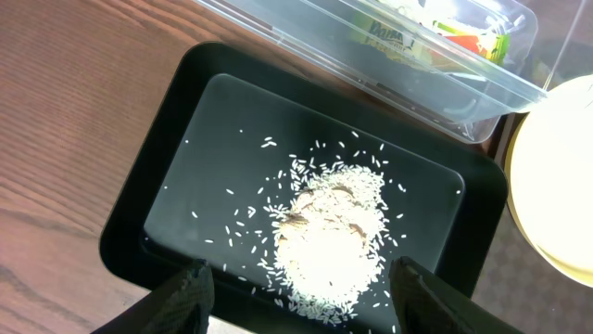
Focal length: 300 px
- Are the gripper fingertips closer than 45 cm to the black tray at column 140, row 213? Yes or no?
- Yes
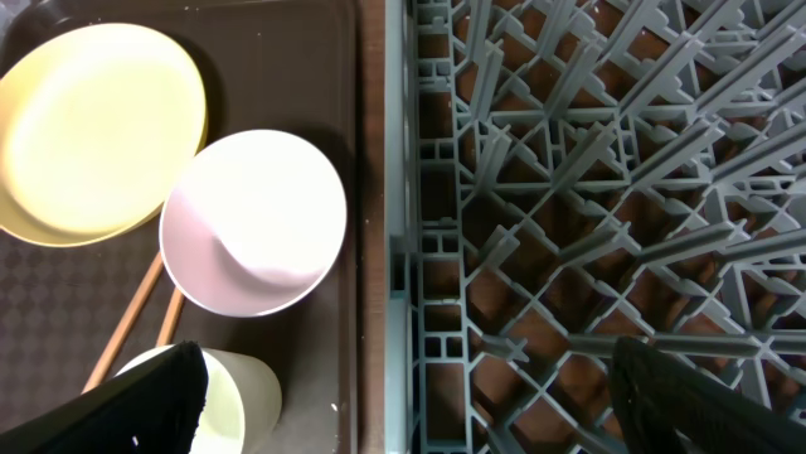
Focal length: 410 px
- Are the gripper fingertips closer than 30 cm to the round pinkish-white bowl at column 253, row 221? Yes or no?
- Yes
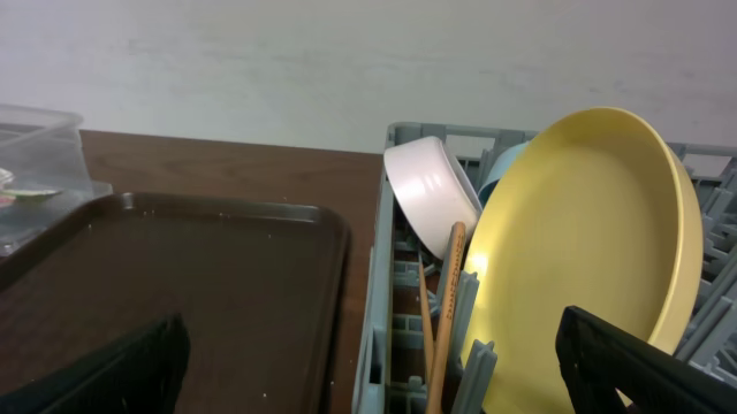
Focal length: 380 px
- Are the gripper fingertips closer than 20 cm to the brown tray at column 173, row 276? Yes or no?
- No
